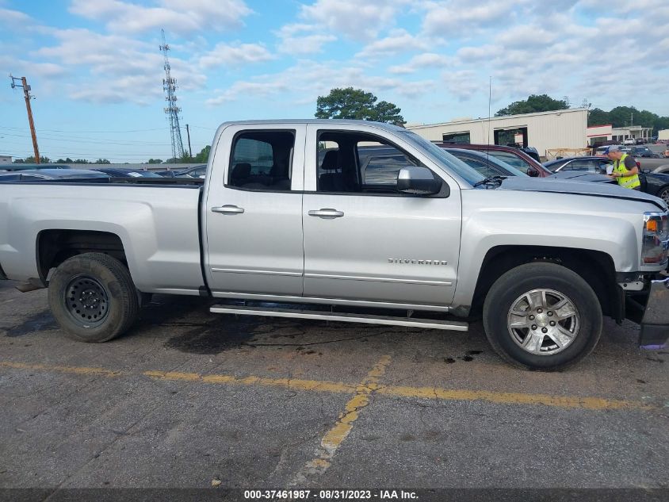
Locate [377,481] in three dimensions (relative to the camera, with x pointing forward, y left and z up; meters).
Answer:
(2.89, -0.23, -1.21)

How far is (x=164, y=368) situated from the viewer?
4567 mm

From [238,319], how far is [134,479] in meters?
2.91

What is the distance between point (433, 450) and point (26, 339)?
14.2 feet

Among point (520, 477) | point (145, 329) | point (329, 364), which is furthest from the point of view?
point (145, 329)

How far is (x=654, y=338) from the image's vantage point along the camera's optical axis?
3.97m

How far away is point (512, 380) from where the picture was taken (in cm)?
414

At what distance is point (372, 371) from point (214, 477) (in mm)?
1719

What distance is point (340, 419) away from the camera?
3603 millimetres

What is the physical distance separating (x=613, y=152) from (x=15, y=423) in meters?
9.96

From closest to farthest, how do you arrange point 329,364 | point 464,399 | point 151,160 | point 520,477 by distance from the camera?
point 520,477 < point 464,399 < point 329,364 < point 151,160

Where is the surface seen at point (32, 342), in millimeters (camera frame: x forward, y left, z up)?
(5365, 2948, -889)

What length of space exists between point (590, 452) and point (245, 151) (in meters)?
3.46

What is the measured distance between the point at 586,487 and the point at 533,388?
1207 mm

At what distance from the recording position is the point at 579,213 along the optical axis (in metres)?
4.00

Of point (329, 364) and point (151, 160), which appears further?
point (151, 160)

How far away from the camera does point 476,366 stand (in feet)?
14.5

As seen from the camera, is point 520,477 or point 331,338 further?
point 331,338

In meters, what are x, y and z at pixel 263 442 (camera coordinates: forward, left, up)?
(3.32, 0.43, -1.16)

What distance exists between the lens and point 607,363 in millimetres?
4385

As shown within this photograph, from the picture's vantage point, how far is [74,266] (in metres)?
5.08

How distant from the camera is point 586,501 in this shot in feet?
8.81

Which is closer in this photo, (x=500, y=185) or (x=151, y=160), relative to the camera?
(x=500, y=185)
